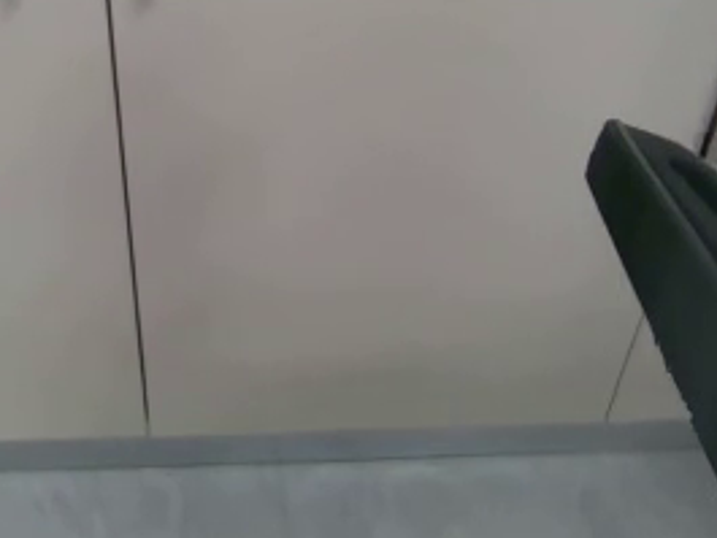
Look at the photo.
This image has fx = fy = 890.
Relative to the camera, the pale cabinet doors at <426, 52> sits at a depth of 55.2 centimeters.
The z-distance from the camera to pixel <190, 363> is 69.8 centimeters.
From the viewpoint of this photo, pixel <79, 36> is 50.2 centimeters away.
